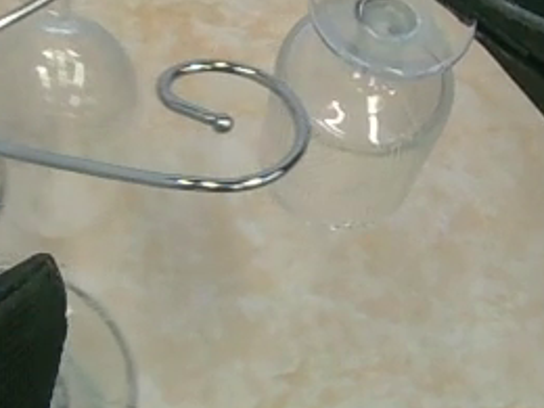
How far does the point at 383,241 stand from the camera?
667mm

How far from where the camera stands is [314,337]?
2.000 feet

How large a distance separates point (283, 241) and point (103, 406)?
0.560 ft

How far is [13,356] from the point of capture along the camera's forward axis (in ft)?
0.415

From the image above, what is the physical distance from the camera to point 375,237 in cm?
66.7

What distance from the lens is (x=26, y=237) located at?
0.597 meters

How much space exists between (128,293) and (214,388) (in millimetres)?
82

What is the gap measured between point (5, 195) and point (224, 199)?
0.148 meters

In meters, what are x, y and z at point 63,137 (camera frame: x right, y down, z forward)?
(-0.145, -0.048, 0.646)

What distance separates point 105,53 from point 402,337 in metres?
0.306

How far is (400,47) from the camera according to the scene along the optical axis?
0.296 meters

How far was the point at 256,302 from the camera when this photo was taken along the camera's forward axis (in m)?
0.613

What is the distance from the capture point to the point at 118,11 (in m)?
0.722

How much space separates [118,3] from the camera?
0.728m

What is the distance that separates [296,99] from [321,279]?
0.345 m

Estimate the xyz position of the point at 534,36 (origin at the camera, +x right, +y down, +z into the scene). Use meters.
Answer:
(0.083, -0.053, 0.277)

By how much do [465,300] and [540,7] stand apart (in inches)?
15.69

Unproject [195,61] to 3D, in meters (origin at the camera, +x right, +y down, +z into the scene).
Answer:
(-0.059, -0.112, 0.709)
